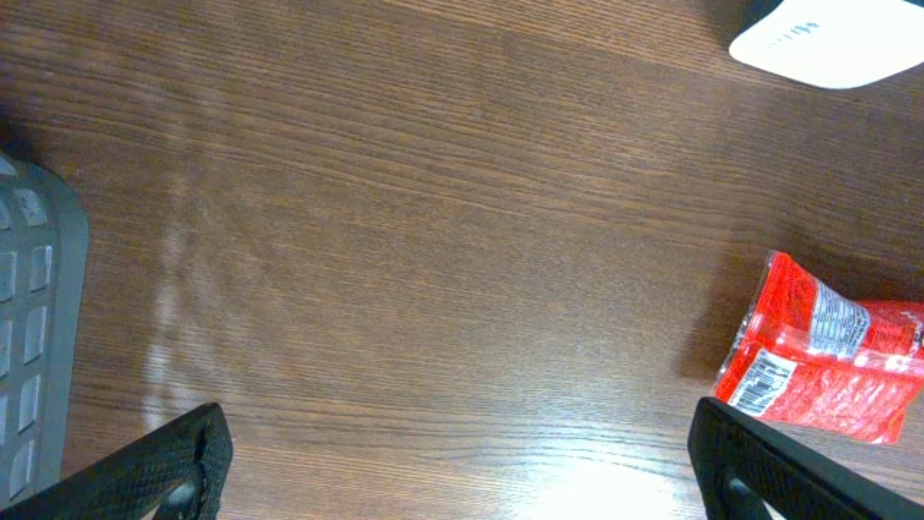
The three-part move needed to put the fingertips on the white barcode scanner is 20 cm right, 7 cm up and 20 cm forward.
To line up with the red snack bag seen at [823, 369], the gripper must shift right.
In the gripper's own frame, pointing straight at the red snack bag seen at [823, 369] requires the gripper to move down.
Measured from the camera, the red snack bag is 29 cm away.
